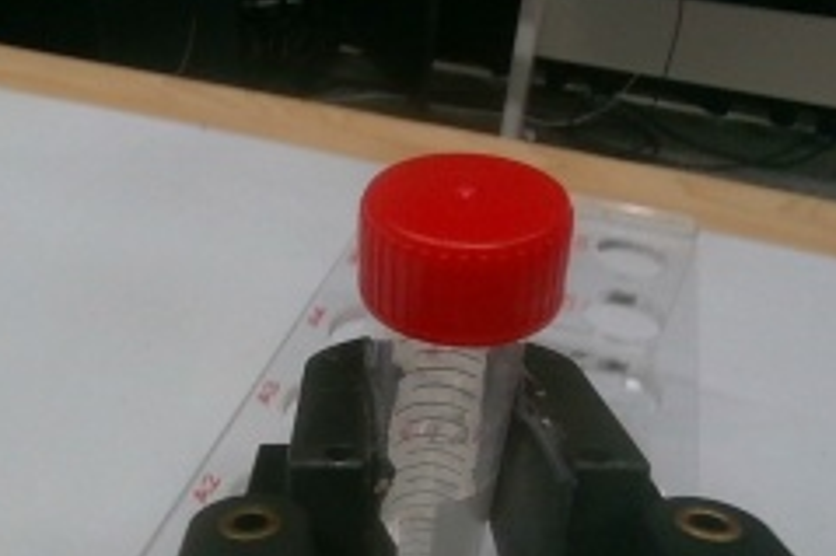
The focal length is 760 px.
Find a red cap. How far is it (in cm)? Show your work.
Pixel: (466, 215)
Opposite edges: (362, 250), (568, 250)
Apparent size = 568 − 362 = 206 px
Actual size ≈ 1.6 cm
Distance = focal length × actual size ÷ apparent size = 760 × 1.6 ÷ 206 = 5.9 cm
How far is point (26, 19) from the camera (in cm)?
146.5
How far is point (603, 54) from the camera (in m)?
1.52
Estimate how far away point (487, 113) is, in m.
1.90
